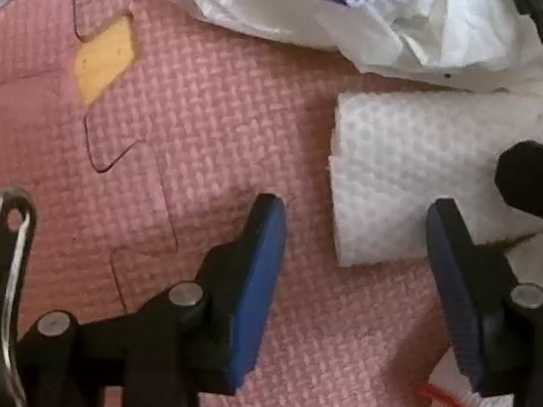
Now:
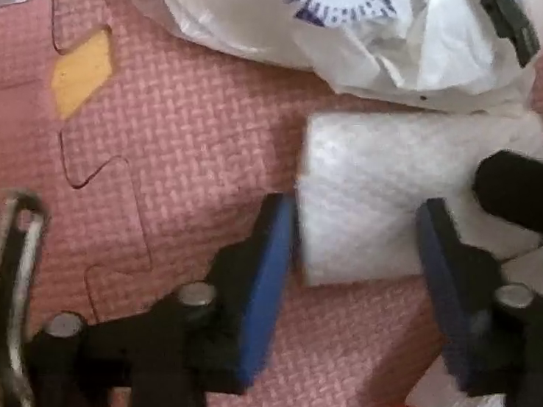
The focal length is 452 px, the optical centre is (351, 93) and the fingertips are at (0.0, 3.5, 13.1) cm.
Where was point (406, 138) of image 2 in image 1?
[433, 118]
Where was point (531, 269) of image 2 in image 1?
out of view
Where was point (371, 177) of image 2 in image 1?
[401, 157]
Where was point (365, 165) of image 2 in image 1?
[394, 146]
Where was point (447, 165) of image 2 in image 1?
[474, 144]
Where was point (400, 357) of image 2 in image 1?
[422, 337]
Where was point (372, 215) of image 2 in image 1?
[402, 197]
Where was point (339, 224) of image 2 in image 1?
[370, 206]
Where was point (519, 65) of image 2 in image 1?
[539, 42]
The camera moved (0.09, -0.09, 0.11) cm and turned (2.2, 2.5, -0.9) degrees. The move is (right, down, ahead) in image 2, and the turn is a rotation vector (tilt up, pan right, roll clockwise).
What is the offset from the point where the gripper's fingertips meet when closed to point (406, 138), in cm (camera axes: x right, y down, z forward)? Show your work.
Same point in image 1: (433, 118)
Lens distortion: small
Corrected for the turn = (433, 118) rotated by (-2.2, -2.5, 0.9) degrees = (412, 136)
Disparity in x = 412 - 406 = 6 px, too small to triangulate
Estimated depth ≈ 12.3 cm
Right of the camera = (x - centre x) × depth / focal length = (406 - 351) × 12.3 / 452 = 1.5 cm
Down from the camera = (y - centre y) × depth / focal length = (138 - 93) × 12.3 / 452 = 1.2 cm
Offset = (right, down, depth) - fingertips = (1.5, 1.2, 12.3) - (0.0, 3.5, 13.1) = (1.5, -2.3, -0.8) cm
Would closing now pinch that exact spot? no
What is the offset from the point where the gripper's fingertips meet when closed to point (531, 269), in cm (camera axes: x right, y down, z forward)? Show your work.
Same point in image 1: out of view, so can't triangulate
Estimated depth ≈ 12.7 cm
Right of the camera ≈ 5.7 cm
Down from the camera ≈ 5.6 cm
Offset = (right, down, depth) - fingertips = (5.7, 5.6, 12.7) - (0.0, 3.5, 13.1) = (5.7, 2.1, -0.4) cm
Would closing now pinch that exact spot? no
